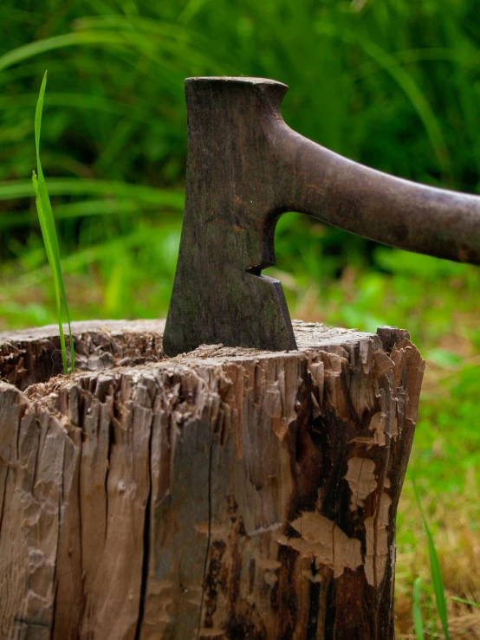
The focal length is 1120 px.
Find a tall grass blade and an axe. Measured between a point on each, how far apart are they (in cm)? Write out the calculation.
Tall grass blade: pixel (50, 235), depth: about 57.8 cm
Axe: pixel (268, 189), depth: about 56.7 cm
Offset across the image: about 11.4 cm
Depth offset = 57.8 - 56.7 = 1.1 cm
Straight-line distance = sqrt(offset across the image^2 + depth offset^2) = sqrt(11.4^2 + 1.1^2) = 11.5 cm
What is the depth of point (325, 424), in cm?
55.7
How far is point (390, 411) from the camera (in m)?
0.582
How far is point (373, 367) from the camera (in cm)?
57.7
